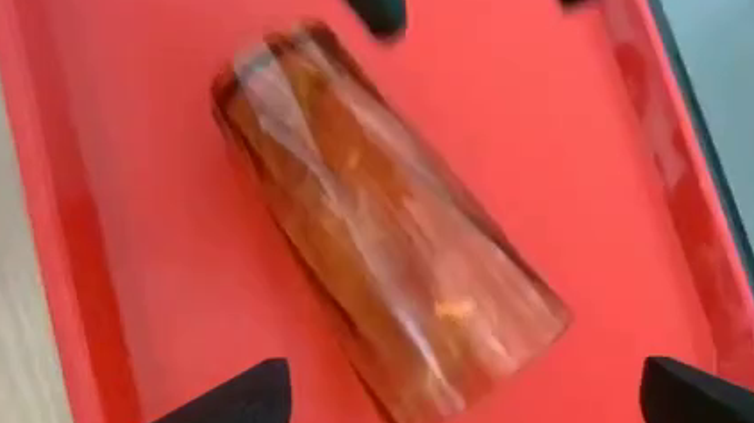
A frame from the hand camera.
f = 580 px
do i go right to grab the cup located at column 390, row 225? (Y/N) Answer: N.
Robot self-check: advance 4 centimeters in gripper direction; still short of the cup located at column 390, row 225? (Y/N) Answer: Y.
